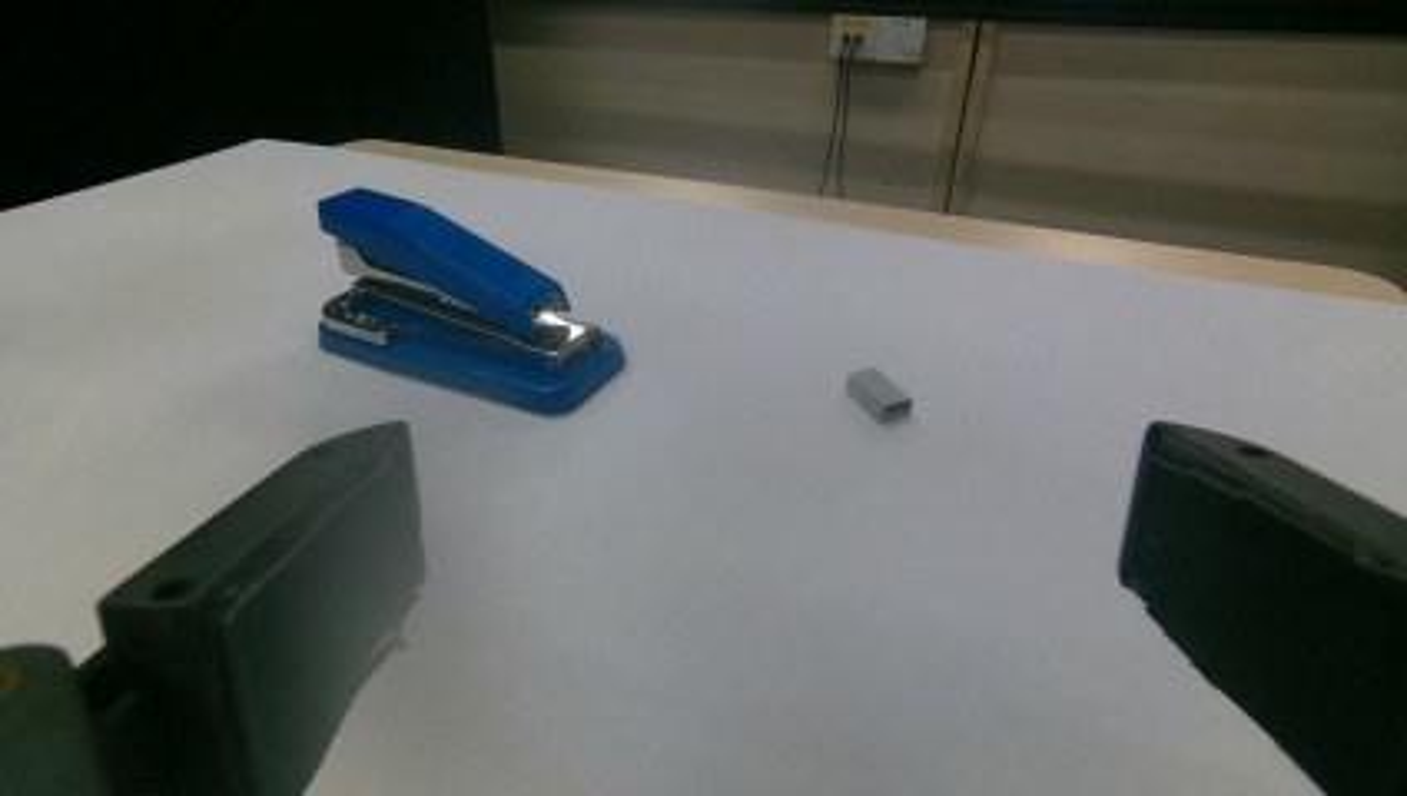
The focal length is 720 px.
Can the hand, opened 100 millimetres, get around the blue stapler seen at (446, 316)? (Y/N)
Y
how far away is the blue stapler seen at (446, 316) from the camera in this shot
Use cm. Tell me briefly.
The distance from the camera to the blue stapler seen at (446, 316) is 28.5 centimetres.
